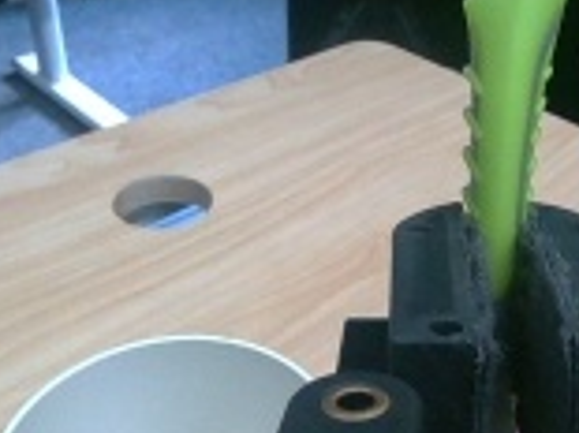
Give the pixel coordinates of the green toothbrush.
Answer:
(509, 158)

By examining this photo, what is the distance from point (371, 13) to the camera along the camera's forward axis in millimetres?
1395

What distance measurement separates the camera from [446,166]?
1.533ft

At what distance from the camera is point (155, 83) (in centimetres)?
189.9

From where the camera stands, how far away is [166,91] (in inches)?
73.83

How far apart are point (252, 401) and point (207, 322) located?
145 mm

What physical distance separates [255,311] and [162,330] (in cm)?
4.0

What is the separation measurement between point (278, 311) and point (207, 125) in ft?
0.580

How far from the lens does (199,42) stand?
2.099m

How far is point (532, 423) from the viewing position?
0.279 feet

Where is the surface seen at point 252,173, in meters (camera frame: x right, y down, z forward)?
(-0.019, -0.023, 0.460)

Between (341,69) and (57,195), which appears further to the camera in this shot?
(341,69)

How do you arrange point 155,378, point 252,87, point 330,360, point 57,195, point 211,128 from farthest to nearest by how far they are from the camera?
point 252,87
point 211,128
point 57,195
point 330,360
point 155,378

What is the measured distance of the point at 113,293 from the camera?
1.235ft

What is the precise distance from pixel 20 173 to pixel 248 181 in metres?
0.119

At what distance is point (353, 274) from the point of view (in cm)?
38.5

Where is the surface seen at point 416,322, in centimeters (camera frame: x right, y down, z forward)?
(1.3, 1.0, 7.8)

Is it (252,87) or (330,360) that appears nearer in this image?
(330,360)
